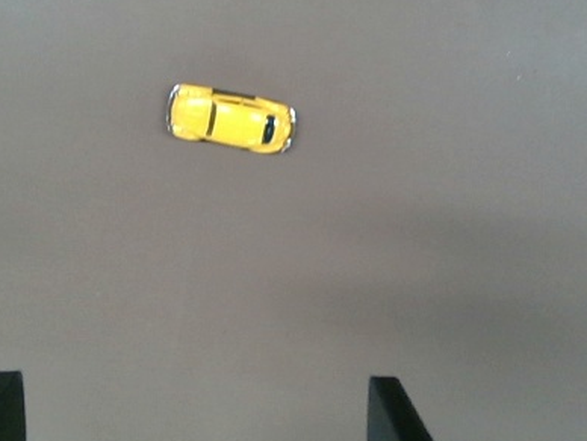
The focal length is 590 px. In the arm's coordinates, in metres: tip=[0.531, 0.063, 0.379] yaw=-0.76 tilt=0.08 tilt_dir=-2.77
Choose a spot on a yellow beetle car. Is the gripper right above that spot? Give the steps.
Yellow beetle car: pixel (203, 112)
Where the gripper would land: (238, 161)
Error right in the image ~ -0.028 m
Error up in the image ~ 0.048 m
Image right, in the arm's axes = (cos(yaw), sin(yaw)) = (cos(-0.76), sin(-0.76)) = (0.725, -0.689)
Image up, in the arm's axes = (-sin(yaw), cos(yaw)) = (0.689, 0.725)
Move = error right * image right + error up * image up = -0.028 * (0.725, -0.689) + 0.048 * (0.689, 0.725) = (0.013, 0.054) m
Goal = tip + move = (0.531, 0.063) + (0.013, 0.054) = (0.544, 0.117) m
Distance to move = sqrt(0.013**2 + 0.054**2) = 0.056 m
Lined up (within 0.02 m)? 0.056 >= 0.02, so no
